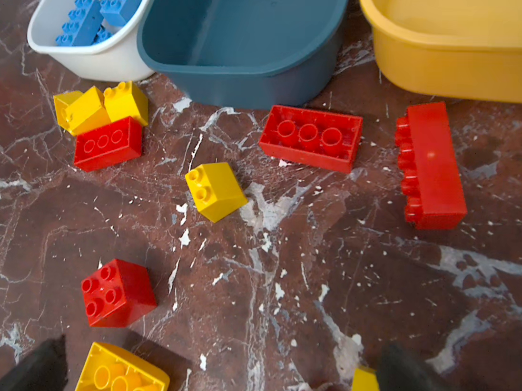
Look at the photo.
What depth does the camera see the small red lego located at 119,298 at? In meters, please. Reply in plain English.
That's 0.216 meters.
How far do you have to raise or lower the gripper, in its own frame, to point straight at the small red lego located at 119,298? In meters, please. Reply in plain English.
It's 0.080 meters down in the gripper's frame.
